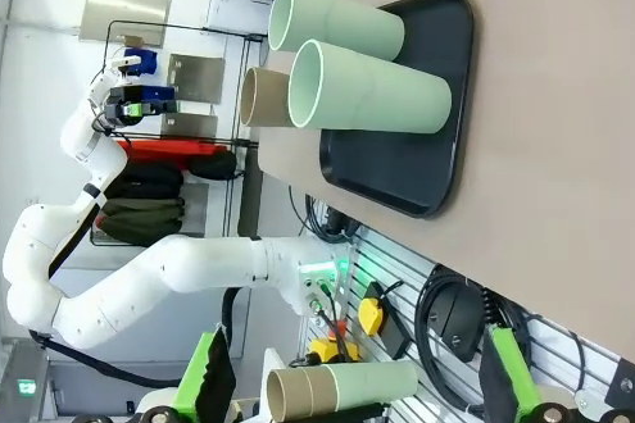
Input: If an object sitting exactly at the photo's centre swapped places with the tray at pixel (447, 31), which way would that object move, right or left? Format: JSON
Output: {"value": "right"}
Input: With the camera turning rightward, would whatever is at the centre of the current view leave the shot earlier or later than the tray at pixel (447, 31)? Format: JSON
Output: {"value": "earlier"}
